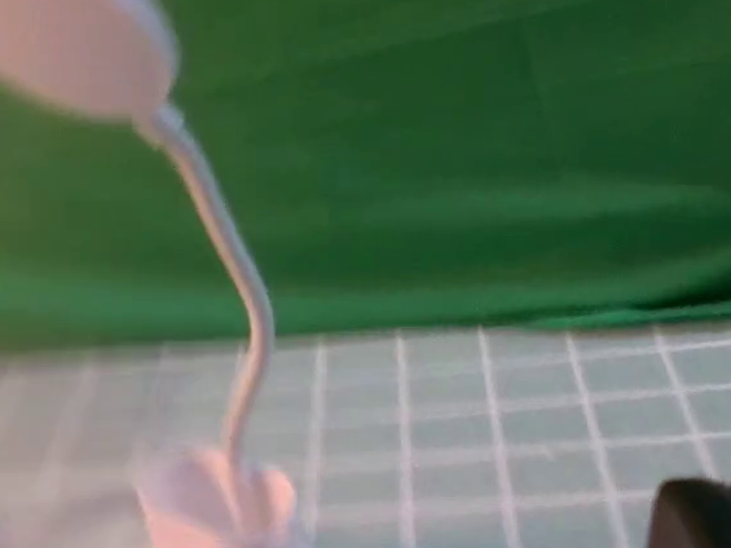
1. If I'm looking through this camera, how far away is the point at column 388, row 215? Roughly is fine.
Around 67 centimetres.
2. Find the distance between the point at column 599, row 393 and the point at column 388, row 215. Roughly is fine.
Around 15 centimetres.
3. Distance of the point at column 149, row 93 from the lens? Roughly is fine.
Around 32 centimetres.
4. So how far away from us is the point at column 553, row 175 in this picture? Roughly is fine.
Around 66 centimetres.
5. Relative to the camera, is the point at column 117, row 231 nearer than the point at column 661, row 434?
Nope.
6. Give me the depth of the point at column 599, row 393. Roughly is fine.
Around 63 centimetres.
